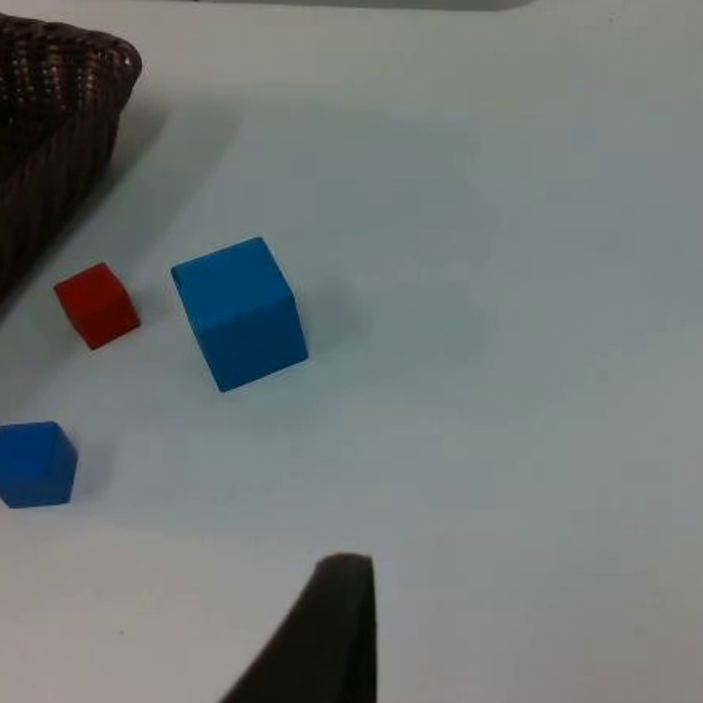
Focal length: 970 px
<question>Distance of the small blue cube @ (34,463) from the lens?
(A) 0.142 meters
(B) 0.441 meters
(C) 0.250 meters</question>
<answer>(B)</answer>
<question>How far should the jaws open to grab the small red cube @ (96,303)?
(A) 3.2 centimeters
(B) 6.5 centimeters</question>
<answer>(A)</answer>
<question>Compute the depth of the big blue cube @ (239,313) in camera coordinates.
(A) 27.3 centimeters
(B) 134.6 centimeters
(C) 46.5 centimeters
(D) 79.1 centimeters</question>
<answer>(C)</answer>
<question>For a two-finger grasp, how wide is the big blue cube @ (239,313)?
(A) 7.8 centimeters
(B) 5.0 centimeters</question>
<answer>(B)</answer>
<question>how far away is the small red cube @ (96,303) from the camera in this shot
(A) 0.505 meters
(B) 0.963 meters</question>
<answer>(A)</answer>
